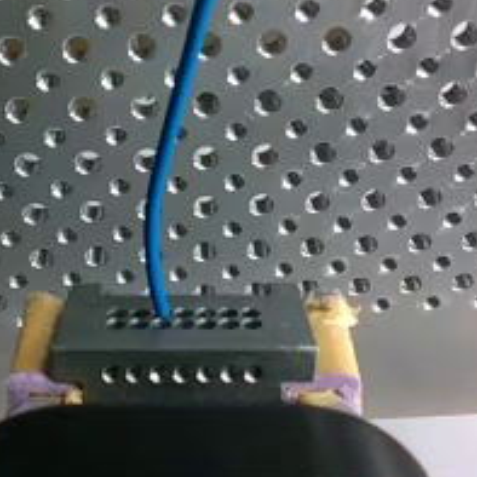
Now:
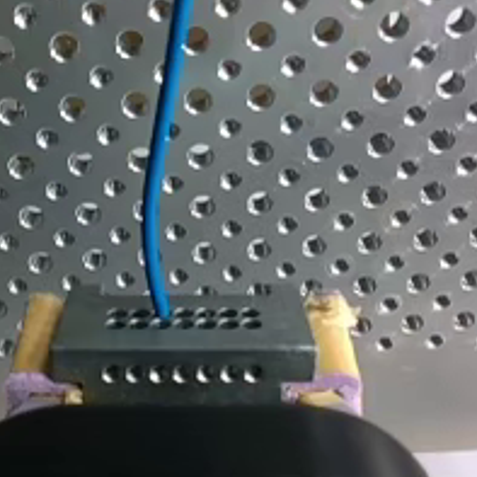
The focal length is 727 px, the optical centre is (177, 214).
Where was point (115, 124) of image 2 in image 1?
[54, 70]
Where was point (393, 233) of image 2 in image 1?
[341, 193]
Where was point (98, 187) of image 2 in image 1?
[37, 137]
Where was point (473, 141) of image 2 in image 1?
[423, 98]
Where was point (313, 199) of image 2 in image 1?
[261, 156]
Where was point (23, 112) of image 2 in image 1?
out of view
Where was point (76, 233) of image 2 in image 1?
[15, 185]
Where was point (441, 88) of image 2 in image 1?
[392, 42]
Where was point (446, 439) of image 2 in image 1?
[392, 405]
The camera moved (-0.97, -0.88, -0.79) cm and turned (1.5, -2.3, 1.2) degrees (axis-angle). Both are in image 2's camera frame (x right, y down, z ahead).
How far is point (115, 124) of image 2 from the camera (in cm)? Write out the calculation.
Match in image 1: (54, 70)
Lens distortion: small
With the camera's turn undone = (54, 70) rotated by (-1.5, 2.3, -1.2) degrees = (82, 93)
Parallax in x = 82 - 115 = -33 px
Pixels from centre = 82 - 177 = -95 px
Depth = (focal length × move right - pixels from centre × move ahead) / parallax = (727 × (-0.97) - (-95) × (-0.79)) / (-33) = (-705.19 - 75.05) / (-33) = -780.24 / (-33) = 23.6 cm
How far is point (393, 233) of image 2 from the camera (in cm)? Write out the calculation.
Match in image 1: (341, 193)
Lens distortion: small
With the camera's turn undone = (341, 193) rotated by (-1.5, 2.3, -1.2) degrees = (372, 208)
Parallax in y = 208 - 233 = -25 px
Pixels from centre = 208 - 214 = -6 px
Depth = (focal length × move down - pixels from centre × move ahead) / parallax = (727 × (-0.88) - (-6) × (-0.79)) / (-25) = (-639.76 - 4.74) / (-25) = -644.5 / (-25) = 25.8 cm
